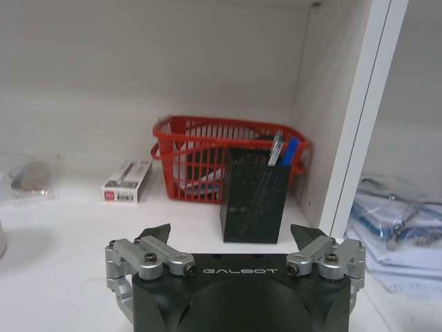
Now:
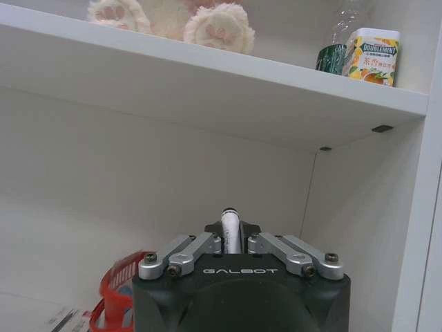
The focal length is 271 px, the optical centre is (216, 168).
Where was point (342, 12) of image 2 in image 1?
out of view
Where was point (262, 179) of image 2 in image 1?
[261, 43]
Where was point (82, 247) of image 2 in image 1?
[125, 120]
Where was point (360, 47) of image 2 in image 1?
out of view
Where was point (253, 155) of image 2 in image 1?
[252, 20]
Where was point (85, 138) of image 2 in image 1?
[102, 26]
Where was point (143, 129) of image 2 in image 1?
[151, 9]
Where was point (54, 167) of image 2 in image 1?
[83, 56]
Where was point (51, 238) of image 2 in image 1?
[99, 116]
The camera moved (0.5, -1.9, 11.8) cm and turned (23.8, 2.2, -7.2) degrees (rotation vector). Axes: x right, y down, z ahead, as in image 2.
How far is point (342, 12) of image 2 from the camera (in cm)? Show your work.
In image 1: out of view, so can't triangulate
Depth ≈ 33.7 cm
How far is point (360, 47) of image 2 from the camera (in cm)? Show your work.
In image 1: out of view, so can't triangulate
Depth ≈ 26.9 cm
